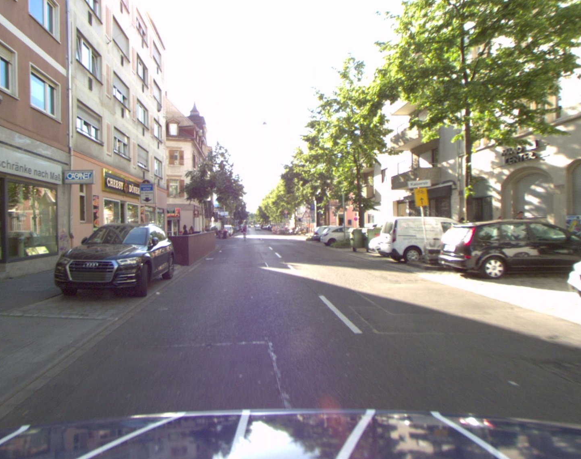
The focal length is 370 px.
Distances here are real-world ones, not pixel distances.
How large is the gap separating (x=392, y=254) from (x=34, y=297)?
1196cm

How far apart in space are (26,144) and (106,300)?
5.98 m

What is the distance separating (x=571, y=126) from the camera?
15.6 meters

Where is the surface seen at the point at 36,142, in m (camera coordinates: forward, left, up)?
(10.56, 7.98, 2.72)

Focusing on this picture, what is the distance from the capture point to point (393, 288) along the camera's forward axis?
9.97 meters

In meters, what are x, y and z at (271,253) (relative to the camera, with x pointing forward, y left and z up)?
(21.16, 1.27, -1.37)

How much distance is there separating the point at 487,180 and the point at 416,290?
535 inches

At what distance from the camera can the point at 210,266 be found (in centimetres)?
1534

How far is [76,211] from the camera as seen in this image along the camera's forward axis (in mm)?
13302

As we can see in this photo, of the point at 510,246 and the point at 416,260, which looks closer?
the point at 510,246

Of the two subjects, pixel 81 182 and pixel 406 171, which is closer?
pixel 81 182

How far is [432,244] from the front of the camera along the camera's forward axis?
14.7 m

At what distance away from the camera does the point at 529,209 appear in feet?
60.5

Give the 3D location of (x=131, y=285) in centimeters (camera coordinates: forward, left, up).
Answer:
(719, 330, -115)

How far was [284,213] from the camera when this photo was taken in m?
74.2

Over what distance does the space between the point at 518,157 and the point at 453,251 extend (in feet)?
33.1

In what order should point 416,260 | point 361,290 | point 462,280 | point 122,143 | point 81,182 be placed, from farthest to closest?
1. point 122,143
2. point 416,260
3. point 81,182
4. point 462,280
5. point 361,290

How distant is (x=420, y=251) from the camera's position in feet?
48.1

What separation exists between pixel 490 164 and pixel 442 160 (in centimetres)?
477

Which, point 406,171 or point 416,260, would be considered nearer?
point 416,260

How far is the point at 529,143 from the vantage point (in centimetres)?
1772

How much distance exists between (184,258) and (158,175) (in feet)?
50.0

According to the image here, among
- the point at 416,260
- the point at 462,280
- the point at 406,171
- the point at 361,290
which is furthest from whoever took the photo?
the point at 406,171
